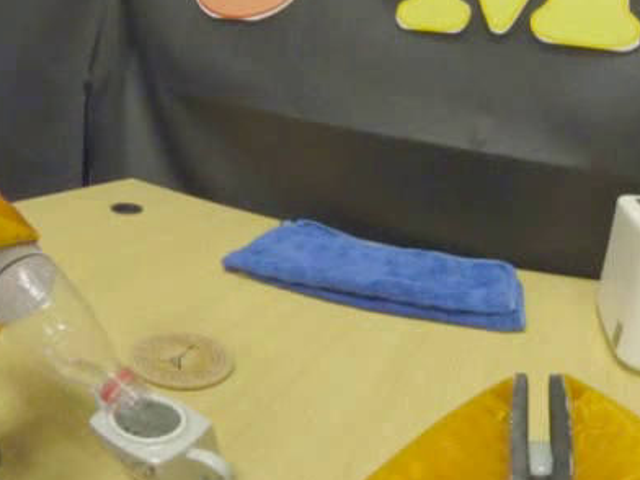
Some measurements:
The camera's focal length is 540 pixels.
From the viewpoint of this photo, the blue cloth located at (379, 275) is 662 millimetres away.
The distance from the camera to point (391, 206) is 796 millimetres.
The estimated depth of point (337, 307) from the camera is 615 millimetres.
